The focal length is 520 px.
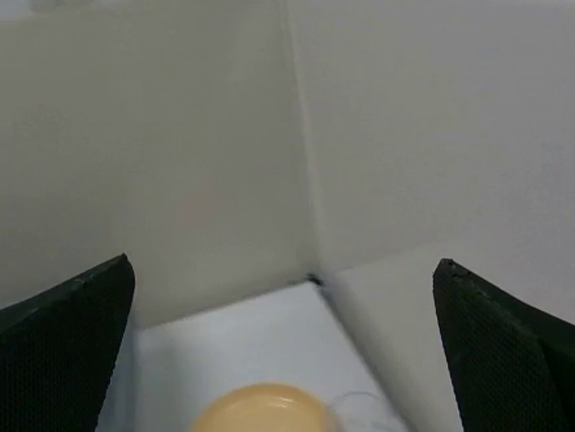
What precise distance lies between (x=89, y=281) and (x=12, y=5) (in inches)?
33.04

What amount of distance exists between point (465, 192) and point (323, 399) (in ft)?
1.36

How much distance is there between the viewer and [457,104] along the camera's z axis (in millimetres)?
417

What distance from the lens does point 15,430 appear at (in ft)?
0.30

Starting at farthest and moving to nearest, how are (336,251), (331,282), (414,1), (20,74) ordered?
(331,282), (336,251), (20,74), (414,1)

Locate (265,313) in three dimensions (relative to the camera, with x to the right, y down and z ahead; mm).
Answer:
(-37, 169, 906)

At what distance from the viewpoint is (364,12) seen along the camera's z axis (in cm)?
54.4

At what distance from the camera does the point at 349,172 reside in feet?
2.34

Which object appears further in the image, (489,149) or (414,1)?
(414,1)

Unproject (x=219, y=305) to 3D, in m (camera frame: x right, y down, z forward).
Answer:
(-0.127, 0.169, 0.985)

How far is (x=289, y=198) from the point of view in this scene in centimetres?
95.9

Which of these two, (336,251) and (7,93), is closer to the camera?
(7,93)

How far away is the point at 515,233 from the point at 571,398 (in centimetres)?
34.1

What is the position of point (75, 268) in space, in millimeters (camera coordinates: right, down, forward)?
(-363, 90, 893)

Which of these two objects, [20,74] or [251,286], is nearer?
[20,74]

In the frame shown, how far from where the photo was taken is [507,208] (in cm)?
38.7

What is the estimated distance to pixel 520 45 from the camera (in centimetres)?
32.9

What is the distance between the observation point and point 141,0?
732 mm

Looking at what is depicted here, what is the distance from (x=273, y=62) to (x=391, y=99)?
1.147 feet

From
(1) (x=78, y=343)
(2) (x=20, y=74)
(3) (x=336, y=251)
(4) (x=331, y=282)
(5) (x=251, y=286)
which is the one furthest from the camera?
(5) (x=251, y=286)

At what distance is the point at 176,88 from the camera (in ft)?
2.63

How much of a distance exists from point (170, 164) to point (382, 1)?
1.566ft

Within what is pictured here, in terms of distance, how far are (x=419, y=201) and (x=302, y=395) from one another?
35.1 cm
